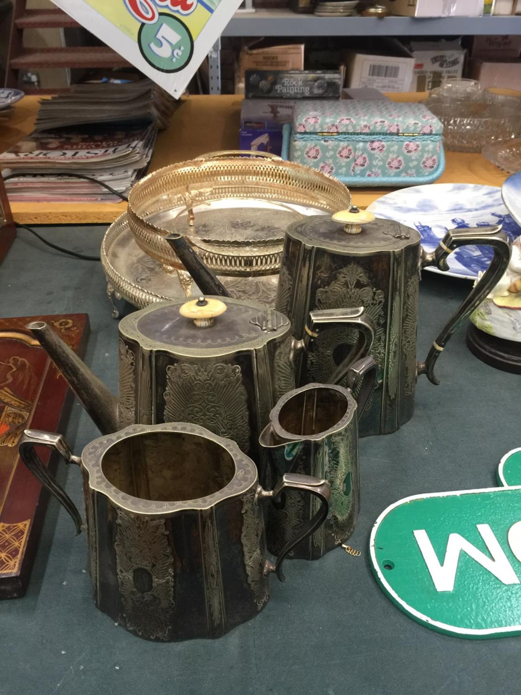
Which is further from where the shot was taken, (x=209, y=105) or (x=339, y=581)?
(x=209, y=105)

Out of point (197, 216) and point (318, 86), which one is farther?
point (318, 86)

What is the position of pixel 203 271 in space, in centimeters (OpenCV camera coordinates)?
(-6, -8, 62)

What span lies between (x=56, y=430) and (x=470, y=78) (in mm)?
1738

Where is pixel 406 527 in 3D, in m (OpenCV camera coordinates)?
(0.13, 0.16, 0.56)

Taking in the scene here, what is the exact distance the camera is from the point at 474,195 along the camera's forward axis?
3.73 ft

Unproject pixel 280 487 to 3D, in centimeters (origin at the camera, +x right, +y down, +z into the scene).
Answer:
(1, 10, 43)

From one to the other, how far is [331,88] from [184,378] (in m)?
1.07

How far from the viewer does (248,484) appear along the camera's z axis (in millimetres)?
422

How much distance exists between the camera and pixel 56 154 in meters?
1.20

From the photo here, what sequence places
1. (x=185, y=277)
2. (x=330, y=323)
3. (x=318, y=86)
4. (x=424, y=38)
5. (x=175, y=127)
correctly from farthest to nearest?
(x=424, y=38) > (x=175, y=127) > (x=318, y=86) > (x=185, y=277) > (x=330, y=323)

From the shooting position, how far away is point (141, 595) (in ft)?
1.45

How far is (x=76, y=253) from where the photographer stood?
109 centimetres

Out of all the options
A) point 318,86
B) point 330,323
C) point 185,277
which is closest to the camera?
point 330,323

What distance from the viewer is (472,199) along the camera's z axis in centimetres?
113

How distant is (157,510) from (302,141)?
921 mm

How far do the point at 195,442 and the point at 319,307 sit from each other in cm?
21

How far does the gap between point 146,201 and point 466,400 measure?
541 millimetres

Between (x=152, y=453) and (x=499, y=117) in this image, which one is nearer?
(x=152, y=453)

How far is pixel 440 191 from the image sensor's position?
3.76 feet

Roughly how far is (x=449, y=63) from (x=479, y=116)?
1.73 ft

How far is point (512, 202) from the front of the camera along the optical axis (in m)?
0.90

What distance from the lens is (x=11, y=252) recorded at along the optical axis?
111 centimetres
